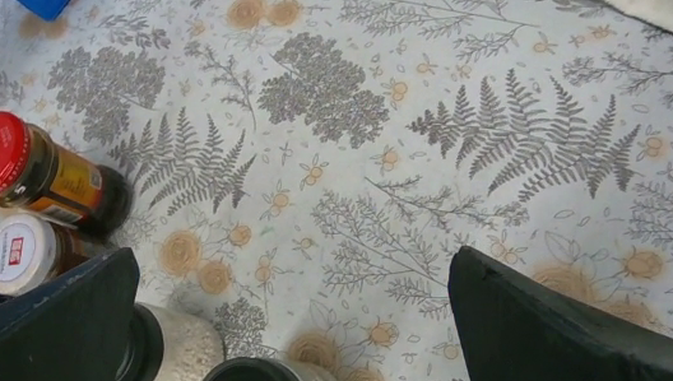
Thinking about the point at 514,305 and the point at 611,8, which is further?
the point at 611,8

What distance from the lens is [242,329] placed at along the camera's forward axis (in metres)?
0.422

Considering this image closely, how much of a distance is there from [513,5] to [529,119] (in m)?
0.100

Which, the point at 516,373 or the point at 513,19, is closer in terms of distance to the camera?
the point at 516,373

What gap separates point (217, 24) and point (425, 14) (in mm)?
200

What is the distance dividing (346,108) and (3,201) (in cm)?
27.2

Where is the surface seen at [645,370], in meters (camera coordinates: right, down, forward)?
(0.037, 0.021, 0.069)

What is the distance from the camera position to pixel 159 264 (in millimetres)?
461

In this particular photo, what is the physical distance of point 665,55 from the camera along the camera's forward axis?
1.319 feet

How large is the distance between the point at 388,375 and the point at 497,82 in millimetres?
232

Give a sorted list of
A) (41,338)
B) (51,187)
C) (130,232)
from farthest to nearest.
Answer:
(130,232)
(51,187)
(41,338)

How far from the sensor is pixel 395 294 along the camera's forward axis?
40.0 centimetres

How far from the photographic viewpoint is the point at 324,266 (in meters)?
0.421

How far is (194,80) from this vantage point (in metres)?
0.515

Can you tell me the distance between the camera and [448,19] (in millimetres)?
460

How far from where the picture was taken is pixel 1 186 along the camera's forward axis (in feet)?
1.195

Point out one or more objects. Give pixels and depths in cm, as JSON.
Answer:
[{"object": "black-capped jars", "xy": [168, 351], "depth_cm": 34.5}]

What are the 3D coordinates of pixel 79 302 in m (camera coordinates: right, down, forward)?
(-0.052, 0.023, 0.108)
